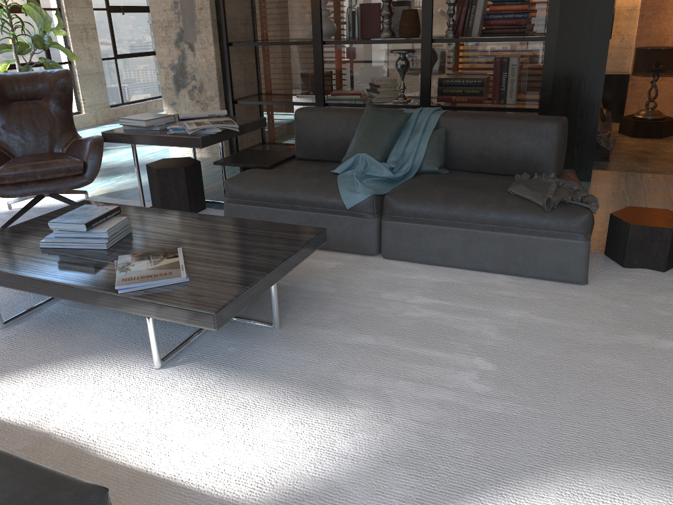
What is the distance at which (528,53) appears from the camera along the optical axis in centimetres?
486

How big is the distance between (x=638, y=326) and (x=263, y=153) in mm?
2506

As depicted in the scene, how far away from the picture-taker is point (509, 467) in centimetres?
167

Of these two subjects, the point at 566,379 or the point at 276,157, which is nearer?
the point at 566,379

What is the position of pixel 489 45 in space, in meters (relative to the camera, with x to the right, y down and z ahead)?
(1.31, -1.77, 4.96)

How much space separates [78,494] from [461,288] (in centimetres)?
198

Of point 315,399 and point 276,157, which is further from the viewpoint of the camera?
point 276,157

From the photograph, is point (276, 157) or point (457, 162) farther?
point (276, 157)

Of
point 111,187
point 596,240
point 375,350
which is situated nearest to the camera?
point 375,350

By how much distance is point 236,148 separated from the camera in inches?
221

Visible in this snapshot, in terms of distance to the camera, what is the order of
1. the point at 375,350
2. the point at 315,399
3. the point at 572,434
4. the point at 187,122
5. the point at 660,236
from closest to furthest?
the point at 572,434 → the point at 315,399 → the point at 375,350 → the point at 660,236 → the point at 187,122

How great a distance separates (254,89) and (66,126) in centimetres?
218

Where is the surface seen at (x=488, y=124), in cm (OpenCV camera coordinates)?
(85, -71, 325)

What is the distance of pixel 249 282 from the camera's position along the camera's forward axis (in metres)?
2.16

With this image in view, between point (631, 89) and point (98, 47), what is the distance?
7822mm

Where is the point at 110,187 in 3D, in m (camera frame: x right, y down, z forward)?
(-1.84, -0.53, 4.74)

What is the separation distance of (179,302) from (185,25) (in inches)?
159

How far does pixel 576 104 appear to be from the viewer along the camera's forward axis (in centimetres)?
429

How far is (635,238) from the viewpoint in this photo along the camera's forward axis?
2.86 metres

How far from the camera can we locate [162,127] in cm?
386

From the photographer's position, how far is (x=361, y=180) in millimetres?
3215

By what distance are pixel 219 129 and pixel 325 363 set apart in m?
2.00

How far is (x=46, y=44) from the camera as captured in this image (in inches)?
232
